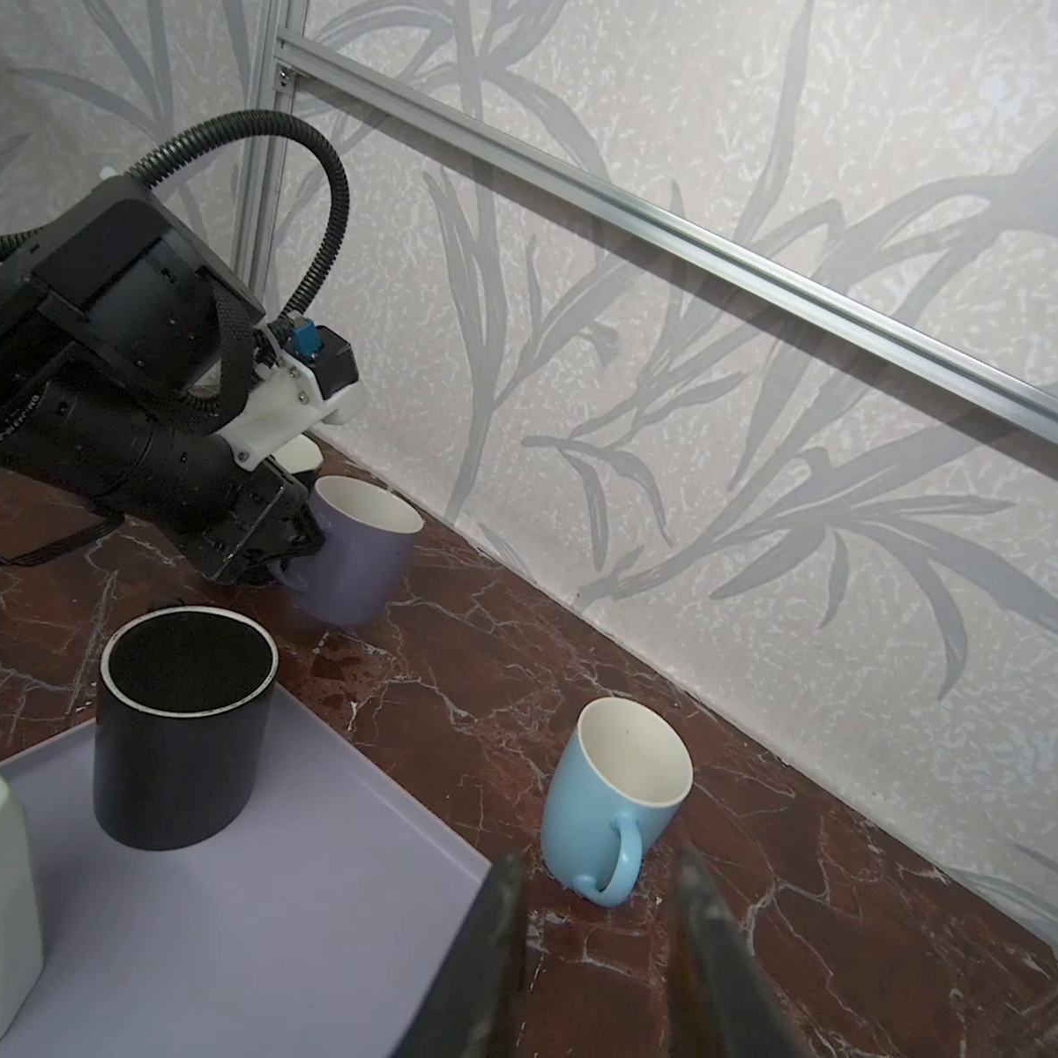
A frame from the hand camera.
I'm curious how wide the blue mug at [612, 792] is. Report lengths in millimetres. Around 75 mm across.
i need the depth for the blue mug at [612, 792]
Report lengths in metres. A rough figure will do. The blue mug at [612, 792] sits about 0.36 m away.
